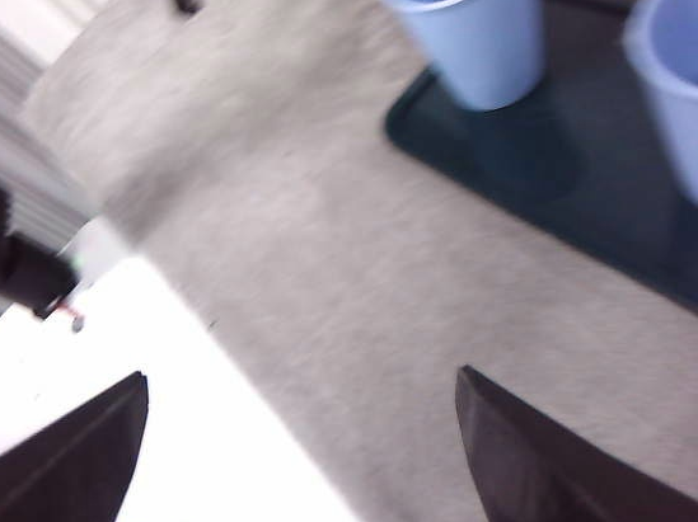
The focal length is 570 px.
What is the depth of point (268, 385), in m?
0.38
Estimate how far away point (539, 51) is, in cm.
36.6
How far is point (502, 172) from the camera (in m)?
0.36
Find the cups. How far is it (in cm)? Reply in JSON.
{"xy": [469, 17], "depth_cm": 31.0}
